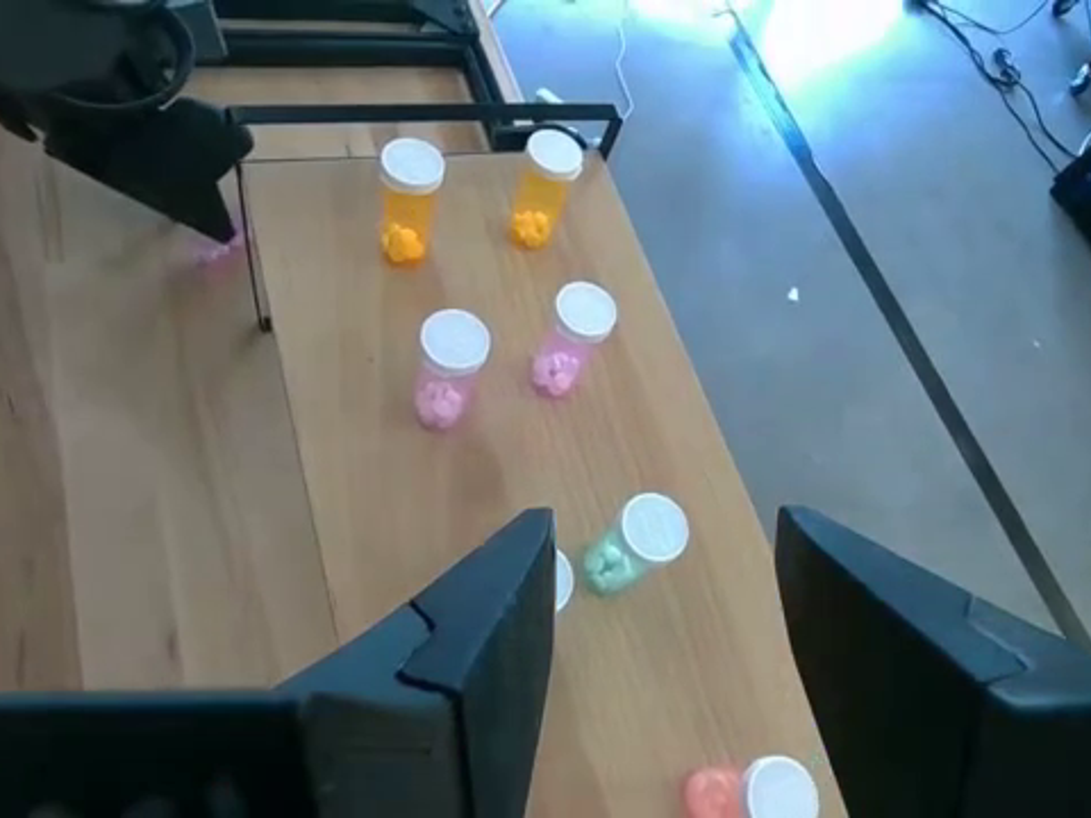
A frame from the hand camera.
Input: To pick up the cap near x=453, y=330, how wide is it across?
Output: 2.5 centimeters
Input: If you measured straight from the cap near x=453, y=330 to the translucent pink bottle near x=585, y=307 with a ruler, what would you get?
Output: 5.7 centimeters
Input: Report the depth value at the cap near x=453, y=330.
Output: 28.2 centimeters
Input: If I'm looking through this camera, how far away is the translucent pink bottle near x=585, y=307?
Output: 30.8 centimeters
